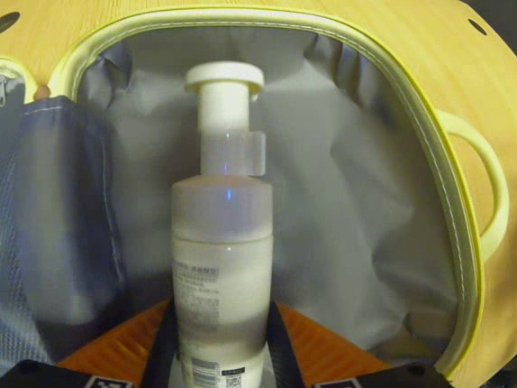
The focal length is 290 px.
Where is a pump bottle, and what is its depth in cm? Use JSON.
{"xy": [221, 259], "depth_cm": 10.6}
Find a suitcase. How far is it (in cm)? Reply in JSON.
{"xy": [462, 223], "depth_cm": 13.0}
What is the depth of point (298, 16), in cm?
16.2
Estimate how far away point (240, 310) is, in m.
0.108
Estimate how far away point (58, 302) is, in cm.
10.1
